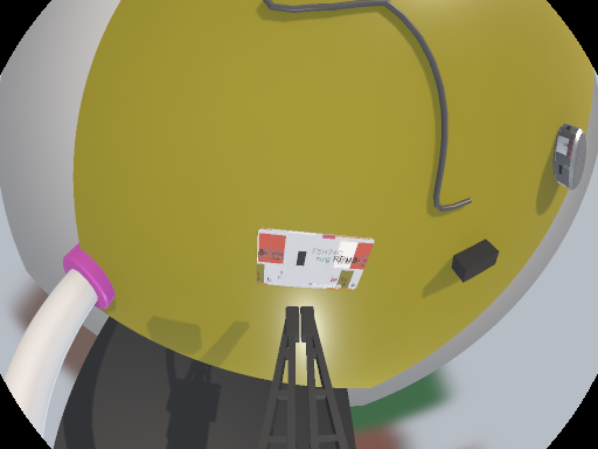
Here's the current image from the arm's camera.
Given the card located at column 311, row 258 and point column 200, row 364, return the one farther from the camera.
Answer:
point column 200, row 364
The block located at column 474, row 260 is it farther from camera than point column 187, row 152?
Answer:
yes
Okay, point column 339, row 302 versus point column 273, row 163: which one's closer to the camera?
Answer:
point column 273, row 163
